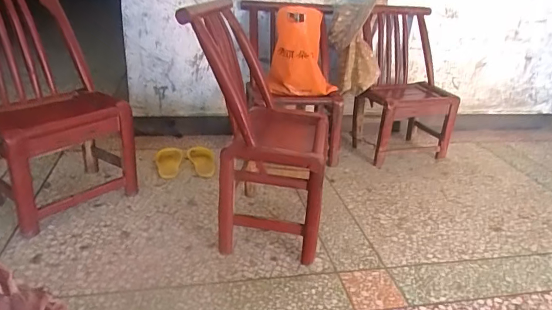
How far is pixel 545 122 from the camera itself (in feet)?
7.60

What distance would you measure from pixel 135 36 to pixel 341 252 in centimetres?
121.0

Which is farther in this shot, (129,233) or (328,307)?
(129,233)

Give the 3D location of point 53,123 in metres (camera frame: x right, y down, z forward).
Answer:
(-0.659, -0.092, 1.261)

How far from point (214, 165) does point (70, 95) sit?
1.827ft

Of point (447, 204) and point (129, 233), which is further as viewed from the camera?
point (447, 204)

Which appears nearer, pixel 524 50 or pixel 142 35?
pixel 142 35

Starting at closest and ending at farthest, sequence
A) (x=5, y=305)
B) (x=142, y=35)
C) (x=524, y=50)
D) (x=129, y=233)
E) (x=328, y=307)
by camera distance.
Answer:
(x=5, y=305)
(x=328, y=307)
(x=129, y=233)
(x=142, y=35)
(x=524, y=50)

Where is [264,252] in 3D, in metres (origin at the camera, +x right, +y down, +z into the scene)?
(-0.032, 0.284, 1.224)

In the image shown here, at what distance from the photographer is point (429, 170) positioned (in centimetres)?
176.9

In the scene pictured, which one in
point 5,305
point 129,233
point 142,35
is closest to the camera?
point 5,305

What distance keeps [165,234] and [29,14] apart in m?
0.81

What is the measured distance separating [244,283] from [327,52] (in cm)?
115.9

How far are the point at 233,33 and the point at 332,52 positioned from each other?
29.40 inches

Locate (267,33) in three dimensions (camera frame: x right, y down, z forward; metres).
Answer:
(-0.036, -0.504, 1.732)

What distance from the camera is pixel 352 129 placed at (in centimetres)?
197.0

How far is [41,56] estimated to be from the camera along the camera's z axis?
1.36m

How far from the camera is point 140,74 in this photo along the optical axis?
1.81 metres

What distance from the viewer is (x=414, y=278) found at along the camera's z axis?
1.15 metres

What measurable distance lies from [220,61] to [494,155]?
1.51 meters

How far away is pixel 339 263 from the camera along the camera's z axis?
1.20m

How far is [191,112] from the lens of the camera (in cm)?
191.1

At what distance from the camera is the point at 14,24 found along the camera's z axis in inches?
51.13
